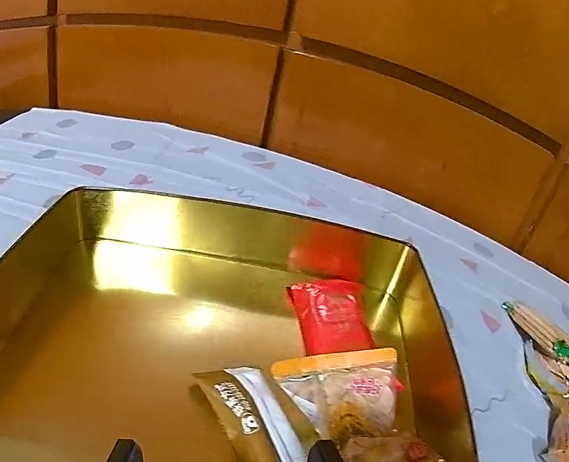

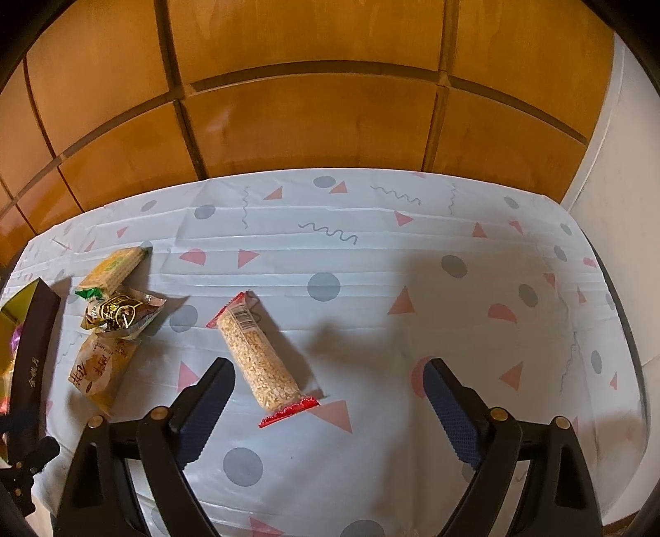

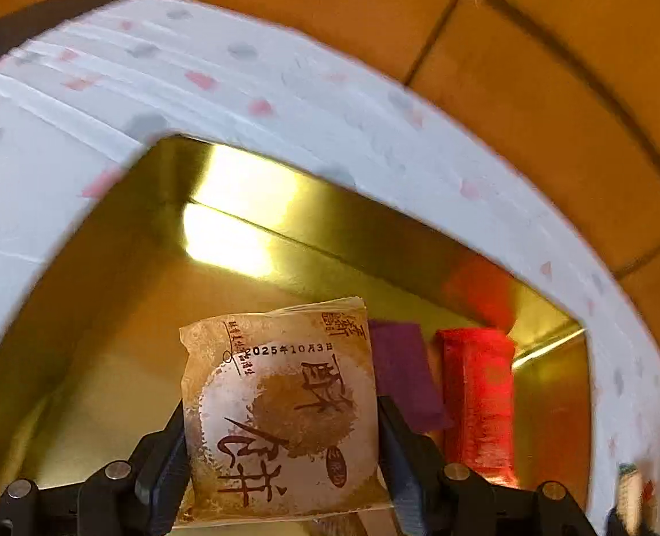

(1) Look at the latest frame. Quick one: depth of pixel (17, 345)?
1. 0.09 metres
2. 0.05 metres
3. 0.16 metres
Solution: 1
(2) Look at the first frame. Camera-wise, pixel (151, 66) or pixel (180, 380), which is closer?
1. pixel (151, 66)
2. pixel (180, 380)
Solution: 2
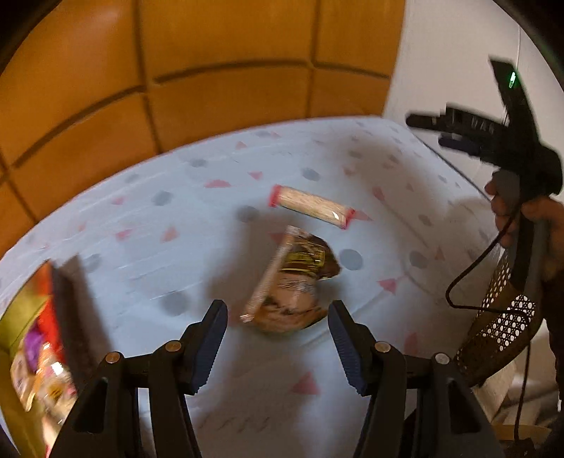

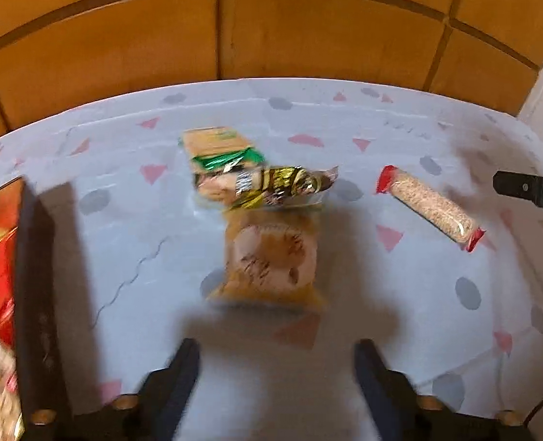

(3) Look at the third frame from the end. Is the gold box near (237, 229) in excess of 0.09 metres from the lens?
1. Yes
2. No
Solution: 1
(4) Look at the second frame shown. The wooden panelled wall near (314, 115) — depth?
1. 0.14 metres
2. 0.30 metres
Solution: 2
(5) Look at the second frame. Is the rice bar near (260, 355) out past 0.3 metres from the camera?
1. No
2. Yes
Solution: 1
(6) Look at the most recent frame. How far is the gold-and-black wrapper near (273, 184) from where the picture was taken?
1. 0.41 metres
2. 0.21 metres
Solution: 2
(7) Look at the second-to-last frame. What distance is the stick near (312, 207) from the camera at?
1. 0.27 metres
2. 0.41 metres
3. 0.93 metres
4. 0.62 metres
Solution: 1
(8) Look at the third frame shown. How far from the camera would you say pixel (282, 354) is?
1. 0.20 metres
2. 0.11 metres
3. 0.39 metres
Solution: 2
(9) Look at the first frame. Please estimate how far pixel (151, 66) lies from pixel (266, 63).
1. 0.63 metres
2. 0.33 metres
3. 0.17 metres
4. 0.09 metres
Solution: 3
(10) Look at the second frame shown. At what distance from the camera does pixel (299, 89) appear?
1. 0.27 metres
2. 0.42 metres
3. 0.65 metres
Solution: 1
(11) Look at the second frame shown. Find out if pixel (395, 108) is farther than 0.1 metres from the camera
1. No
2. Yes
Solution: 2
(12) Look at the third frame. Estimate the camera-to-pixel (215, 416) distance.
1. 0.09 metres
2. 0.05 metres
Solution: 1
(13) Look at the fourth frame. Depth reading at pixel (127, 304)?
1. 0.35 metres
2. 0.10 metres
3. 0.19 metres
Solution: 3
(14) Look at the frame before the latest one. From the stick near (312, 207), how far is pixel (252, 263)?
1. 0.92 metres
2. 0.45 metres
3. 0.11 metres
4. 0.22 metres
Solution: 3
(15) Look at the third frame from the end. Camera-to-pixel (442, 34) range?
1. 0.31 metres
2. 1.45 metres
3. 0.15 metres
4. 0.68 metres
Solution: 1
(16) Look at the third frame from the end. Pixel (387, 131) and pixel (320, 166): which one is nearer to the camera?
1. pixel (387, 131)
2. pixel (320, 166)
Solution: 2
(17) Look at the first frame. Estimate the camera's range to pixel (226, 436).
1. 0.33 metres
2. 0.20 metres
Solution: 2
